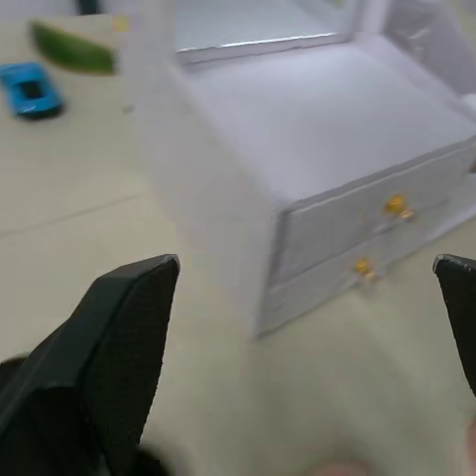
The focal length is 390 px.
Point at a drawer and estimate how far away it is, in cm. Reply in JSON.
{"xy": [322, 230], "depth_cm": 20.8}
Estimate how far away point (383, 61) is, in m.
0.299
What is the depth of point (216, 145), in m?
0.200
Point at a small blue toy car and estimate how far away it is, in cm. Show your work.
Location: (34, 98)
Edges: (6, 100), (50, 81)
Apparent size = sqrt((50 - 6)^2 + (100 - 81)^2) = 48 px
Real size ≈ 4.7 cm
Depth = focal length * real size / apparent size = 390 * 4.7 / 48 = 38.2 cm
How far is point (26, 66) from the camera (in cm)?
41.3
